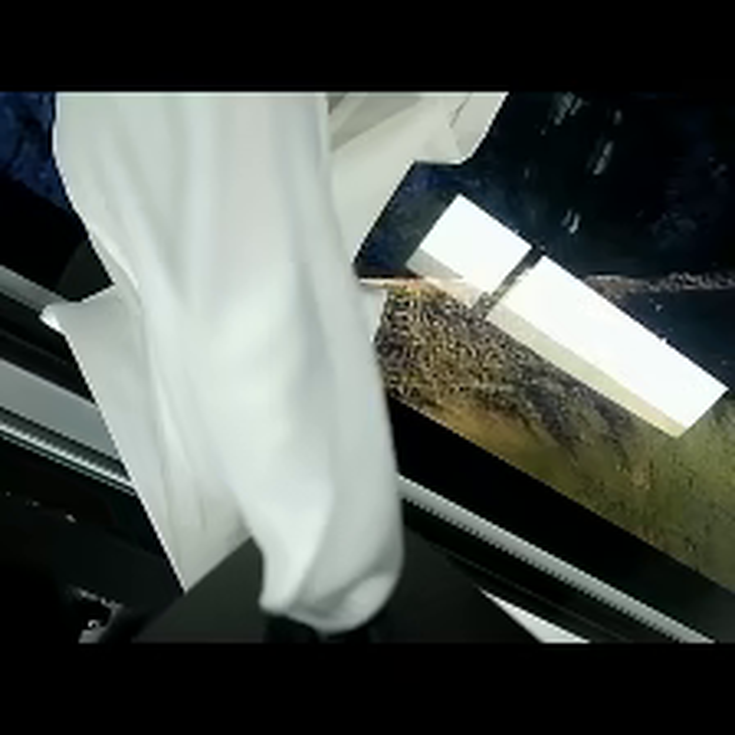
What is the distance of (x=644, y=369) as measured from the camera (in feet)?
1.467

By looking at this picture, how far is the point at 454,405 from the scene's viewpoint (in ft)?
1.452

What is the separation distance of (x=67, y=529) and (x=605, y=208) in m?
0.334

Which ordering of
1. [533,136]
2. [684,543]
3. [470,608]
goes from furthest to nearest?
1. [684,543]
2. [533,136]
3. [470,608]

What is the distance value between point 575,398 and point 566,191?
13.1cm

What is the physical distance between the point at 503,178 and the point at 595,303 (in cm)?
9.6

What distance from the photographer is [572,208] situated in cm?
38.3

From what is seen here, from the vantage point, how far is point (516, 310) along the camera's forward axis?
0.412 meters

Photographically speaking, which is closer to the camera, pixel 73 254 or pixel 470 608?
pixel 470 608

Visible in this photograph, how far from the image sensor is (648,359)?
1.454 ft

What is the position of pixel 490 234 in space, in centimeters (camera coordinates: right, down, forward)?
(8.7, -8.9, 38.5)

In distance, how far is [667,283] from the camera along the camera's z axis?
0.416 meters

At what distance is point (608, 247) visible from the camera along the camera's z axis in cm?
39.8

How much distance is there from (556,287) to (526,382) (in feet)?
0.200

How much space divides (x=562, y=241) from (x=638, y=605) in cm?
31.8

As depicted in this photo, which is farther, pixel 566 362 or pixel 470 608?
pixel 566 362

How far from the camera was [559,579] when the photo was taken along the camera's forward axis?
543mm

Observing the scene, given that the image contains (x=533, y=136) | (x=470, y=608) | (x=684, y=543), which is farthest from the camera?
(x=684, y=543)

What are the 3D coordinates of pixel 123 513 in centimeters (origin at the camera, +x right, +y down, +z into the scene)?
(-11.1, 6.0, 42.5)

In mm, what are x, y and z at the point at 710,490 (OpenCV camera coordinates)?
(265, 56, 512)

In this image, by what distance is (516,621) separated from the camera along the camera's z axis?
129 millimetres

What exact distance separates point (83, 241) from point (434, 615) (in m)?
0.287

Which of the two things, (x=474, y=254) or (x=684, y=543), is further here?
(x=684, y=543)
